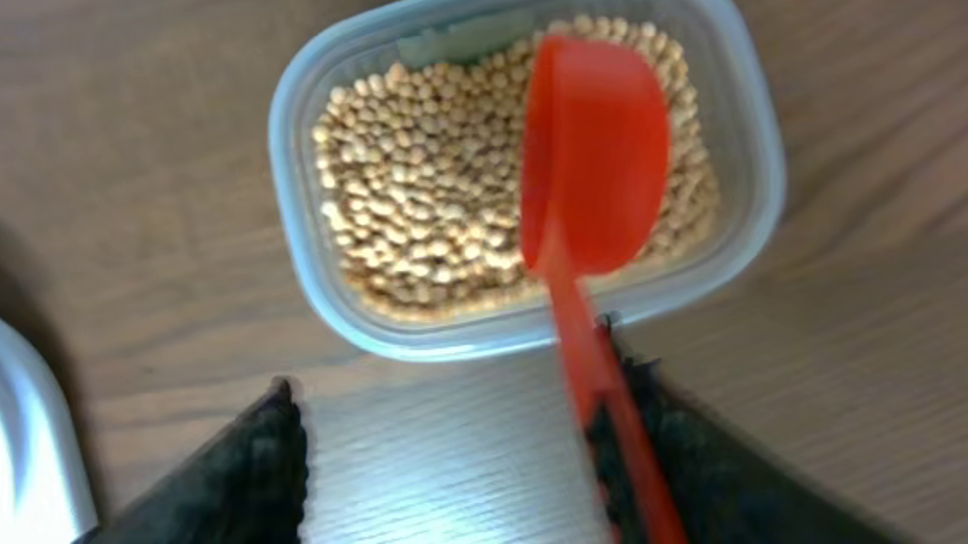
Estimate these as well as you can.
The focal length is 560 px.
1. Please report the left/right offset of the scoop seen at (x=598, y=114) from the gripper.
right: 40 millimetres
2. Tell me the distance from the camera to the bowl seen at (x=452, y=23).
approximately 187 millimetres
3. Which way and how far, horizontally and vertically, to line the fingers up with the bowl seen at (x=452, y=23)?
right: 0 millimetres, up: 57 millimetres
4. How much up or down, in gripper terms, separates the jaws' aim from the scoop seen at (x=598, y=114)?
up: 37 millimetres
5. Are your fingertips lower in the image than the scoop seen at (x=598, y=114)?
yes
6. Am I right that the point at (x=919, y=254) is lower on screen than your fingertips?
no
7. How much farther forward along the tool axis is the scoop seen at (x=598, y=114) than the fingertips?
approximately 81 millimetres
